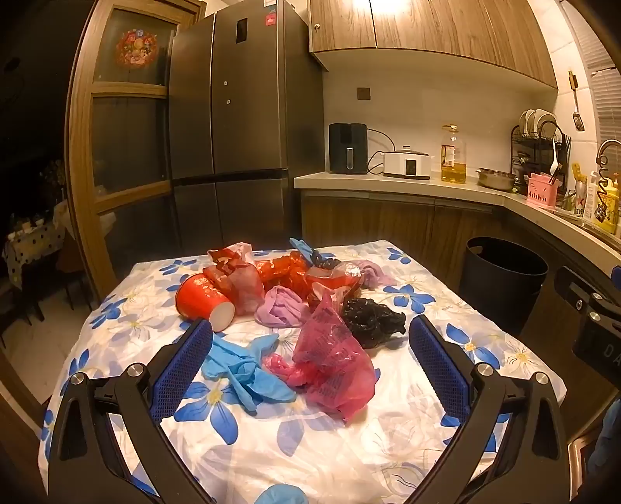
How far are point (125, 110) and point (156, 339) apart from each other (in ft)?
4.17

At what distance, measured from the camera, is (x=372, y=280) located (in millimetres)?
421

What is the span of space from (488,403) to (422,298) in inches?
15.83

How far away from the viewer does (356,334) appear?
278 millimetres

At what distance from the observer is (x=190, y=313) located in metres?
0.32

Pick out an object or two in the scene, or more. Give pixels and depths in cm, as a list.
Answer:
- pink plastic bag (330, 357): 20.6 cm
- flowered tablecloth (272, 446): 17.0 cm
- dark fridge (233, 116): 90.6 cm
- red paper cup (202, 301): 31.7 cm
- crumpled black bag (373, 320): 28.2 cm

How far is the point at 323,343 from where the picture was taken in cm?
21.3

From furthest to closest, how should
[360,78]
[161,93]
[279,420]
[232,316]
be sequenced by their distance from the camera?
[360,78], [161,93], [232,316], [279,420]

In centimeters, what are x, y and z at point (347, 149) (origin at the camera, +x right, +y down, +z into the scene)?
(20.9, -56.1, 119.9)

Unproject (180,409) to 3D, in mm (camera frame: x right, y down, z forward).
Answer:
(-137, 166, 188)

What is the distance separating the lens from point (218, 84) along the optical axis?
0.86 metres

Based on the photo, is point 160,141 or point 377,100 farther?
point 377,100

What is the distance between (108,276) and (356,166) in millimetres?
1426

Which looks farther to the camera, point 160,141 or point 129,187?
point 160,141

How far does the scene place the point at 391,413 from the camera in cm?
20.8

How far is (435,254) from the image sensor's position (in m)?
0.99

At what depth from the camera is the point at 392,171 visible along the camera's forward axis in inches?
45.64

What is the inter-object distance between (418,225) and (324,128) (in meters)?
0.93
